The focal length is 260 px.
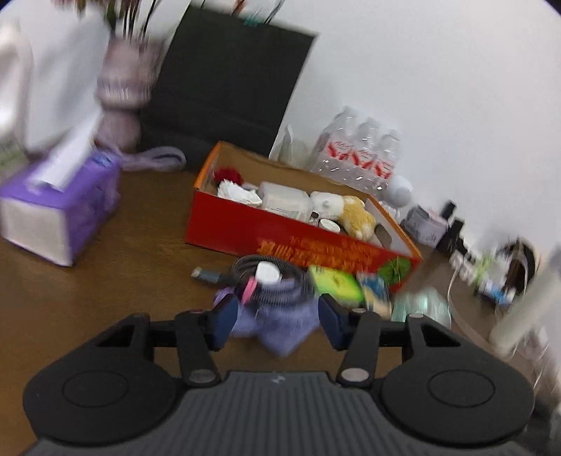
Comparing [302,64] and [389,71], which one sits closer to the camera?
[302,64]

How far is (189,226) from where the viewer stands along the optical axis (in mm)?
276

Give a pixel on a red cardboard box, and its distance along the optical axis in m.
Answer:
(281, 235), 0.291 m

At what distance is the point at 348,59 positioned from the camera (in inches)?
18.41

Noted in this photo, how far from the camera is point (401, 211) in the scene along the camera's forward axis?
68.4 centimetres

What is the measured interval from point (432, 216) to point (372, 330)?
0.66m

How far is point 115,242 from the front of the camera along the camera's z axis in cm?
24.4

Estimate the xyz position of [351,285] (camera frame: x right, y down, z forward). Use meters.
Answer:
(0.087, 0.060, 0.306)

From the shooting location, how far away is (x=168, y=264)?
25.2cm

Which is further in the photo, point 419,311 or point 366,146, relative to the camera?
point 366,146

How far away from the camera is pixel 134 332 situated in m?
0.08

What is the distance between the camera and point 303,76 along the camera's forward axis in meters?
0.49

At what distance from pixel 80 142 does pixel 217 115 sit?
276 millimetres

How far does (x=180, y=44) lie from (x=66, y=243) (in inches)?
15.01

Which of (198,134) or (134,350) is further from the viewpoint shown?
(198,134)

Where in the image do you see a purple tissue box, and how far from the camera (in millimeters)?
(59, 210), 155 millimeters

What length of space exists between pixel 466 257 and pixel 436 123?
15.52 inches

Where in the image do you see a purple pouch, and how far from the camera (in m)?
[281,333], 0.224 m

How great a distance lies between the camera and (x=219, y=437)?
3.9 cm

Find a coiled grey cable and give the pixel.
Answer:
(280, 298)

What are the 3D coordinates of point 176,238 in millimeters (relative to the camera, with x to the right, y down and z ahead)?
(-122, 3, 292)
